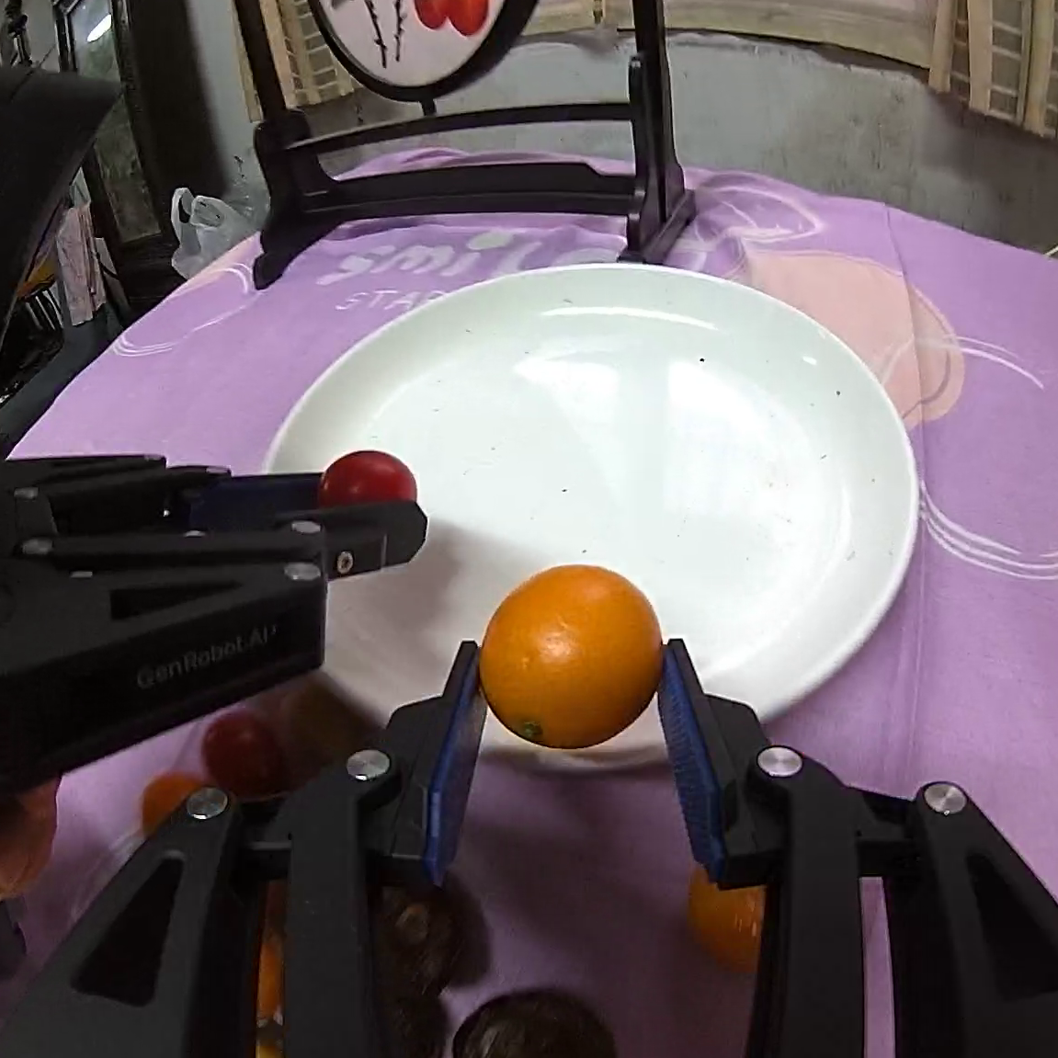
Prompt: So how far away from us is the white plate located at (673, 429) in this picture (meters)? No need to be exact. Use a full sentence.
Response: The estimated depth of the white plate located at (673, 429) from the camera is 0.24m.

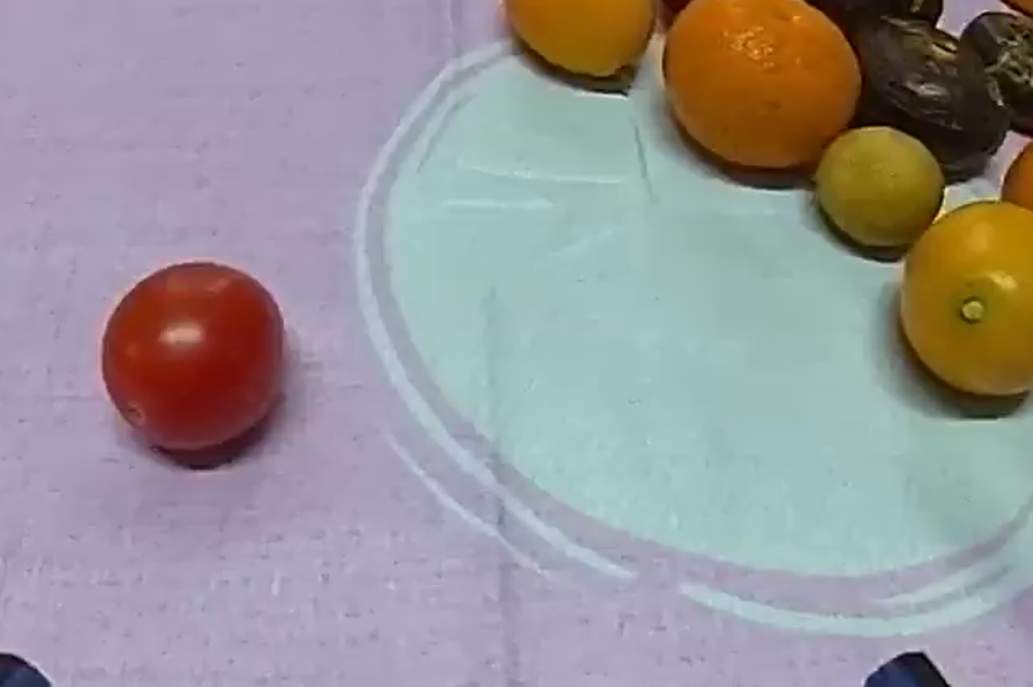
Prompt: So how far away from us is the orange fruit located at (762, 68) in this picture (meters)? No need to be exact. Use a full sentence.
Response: The estimated depth of the orange fruit located at (762, 68) from the camera is 0.19m.

